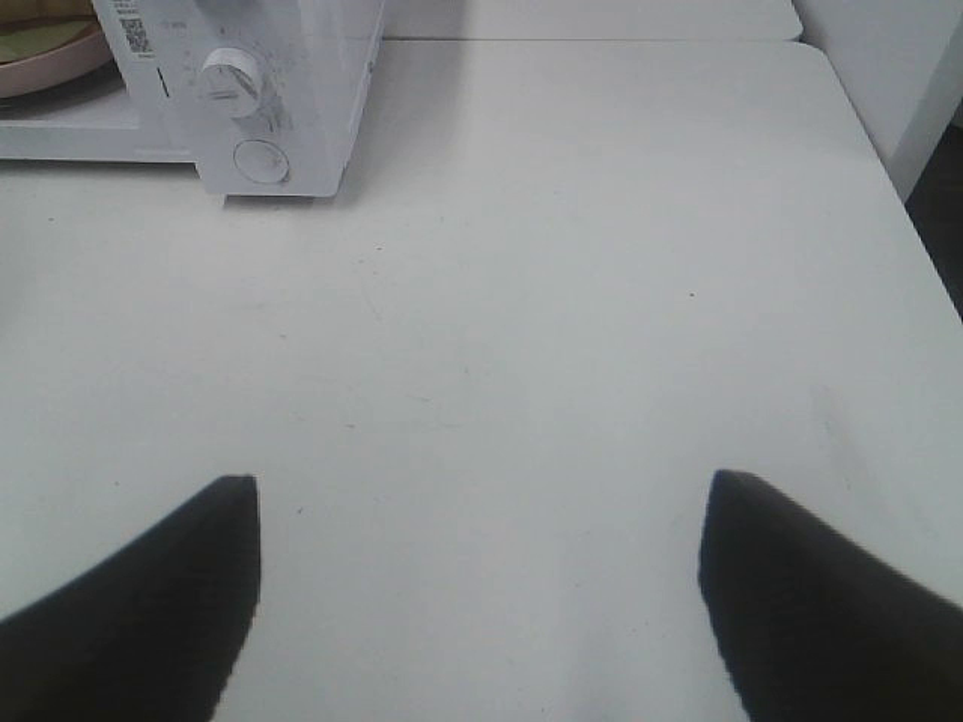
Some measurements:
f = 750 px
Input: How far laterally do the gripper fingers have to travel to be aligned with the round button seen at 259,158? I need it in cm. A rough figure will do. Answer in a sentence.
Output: Measured left/right from the fingertips, the round button seen at 259,158 sits 14 cm left.
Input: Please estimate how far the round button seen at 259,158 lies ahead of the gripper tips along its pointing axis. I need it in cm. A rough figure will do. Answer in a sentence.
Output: Depth-wise, along the approach, the round button seen at 259,158 lies in front of the fingers by 41 cm.
